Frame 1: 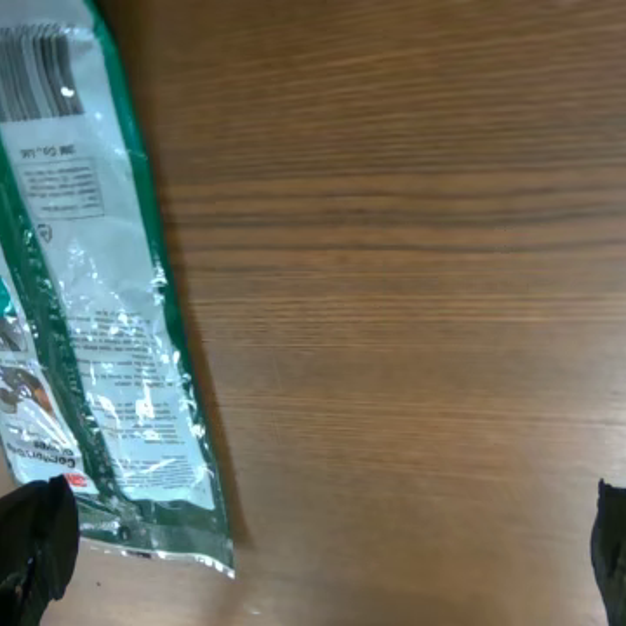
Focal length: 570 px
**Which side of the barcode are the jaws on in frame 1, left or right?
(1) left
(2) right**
2

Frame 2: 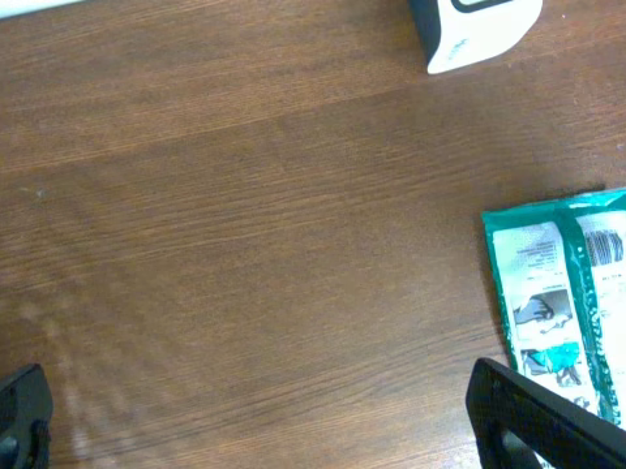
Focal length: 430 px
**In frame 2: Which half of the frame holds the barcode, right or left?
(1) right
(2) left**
1

